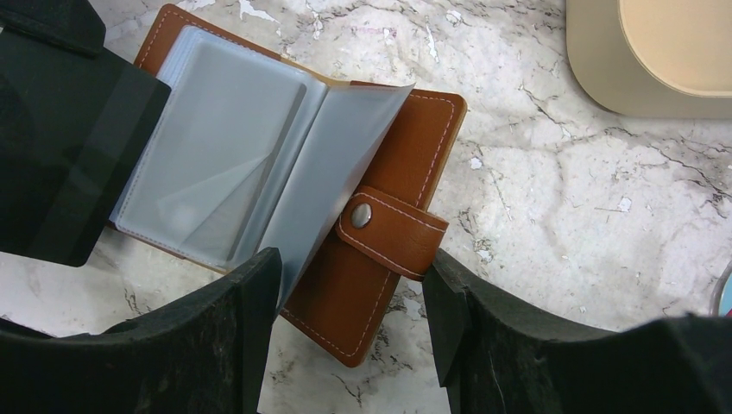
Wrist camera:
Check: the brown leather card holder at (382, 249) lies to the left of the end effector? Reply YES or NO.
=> NO
